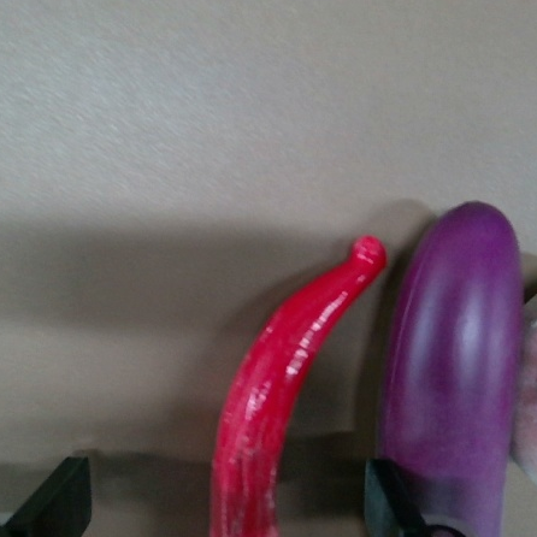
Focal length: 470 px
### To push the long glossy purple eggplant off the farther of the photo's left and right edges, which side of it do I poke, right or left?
right

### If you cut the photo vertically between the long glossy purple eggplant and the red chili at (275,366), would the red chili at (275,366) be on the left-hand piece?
yes

